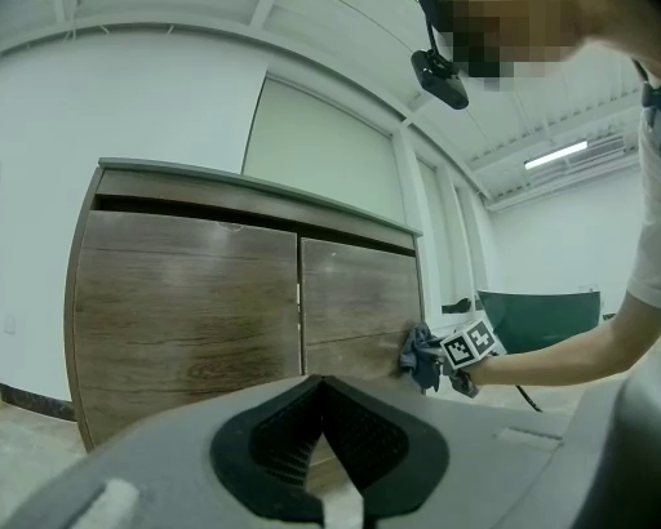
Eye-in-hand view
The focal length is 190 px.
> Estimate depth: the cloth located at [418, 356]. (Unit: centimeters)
44.9 centimeters.
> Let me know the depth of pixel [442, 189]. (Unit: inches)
98.8 inches.
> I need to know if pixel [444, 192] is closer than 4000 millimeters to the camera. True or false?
True.
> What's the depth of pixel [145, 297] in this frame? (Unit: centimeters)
20.3 centimeters.
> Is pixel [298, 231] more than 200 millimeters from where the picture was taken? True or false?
True.
